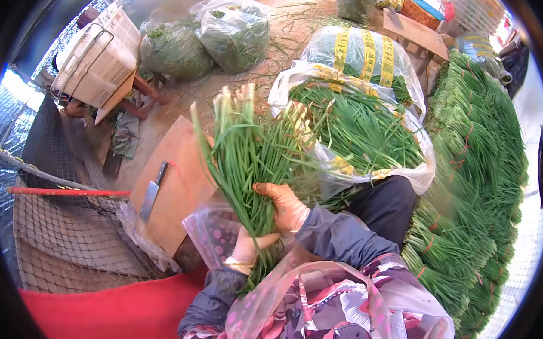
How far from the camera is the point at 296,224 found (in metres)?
0.336

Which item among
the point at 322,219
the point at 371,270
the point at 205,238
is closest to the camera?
the point at 371,270

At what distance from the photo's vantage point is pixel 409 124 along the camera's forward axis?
0.523m

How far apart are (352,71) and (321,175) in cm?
54.5

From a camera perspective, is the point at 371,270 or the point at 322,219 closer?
the point at 371,270

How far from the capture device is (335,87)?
62.0cm

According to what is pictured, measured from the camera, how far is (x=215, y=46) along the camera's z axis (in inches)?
32.87

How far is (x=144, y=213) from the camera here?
628 mm

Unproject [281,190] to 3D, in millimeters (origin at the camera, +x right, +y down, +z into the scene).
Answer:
(19, 40, 343)

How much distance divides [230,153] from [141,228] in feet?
2.142

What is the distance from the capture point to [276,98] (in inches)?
22.32

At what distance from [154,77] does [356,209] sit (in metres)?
1.413

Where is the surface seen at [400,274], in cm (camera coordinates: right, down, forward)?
(18.4, 15.1, 18.5)

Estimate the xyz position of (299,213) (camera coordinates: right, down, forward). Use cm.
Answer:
(5.1, 8.1, 33.2)

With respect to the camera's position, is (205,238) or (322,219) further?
(205,238)

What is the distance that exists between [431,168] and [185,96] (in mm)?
1363

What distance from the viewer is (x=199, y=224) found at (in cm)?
44.5

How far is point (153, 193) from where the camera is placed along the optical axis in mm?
622

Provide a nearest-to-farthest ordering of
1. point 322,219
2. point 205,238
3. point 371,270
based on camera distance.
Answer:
1. point 371,270
2. point 322,219
3. point 205,238

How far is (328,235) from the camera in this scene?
0.308m

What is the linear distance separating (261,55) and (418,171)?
100.4 cm

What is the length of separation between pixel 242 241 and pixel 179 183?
390 mm
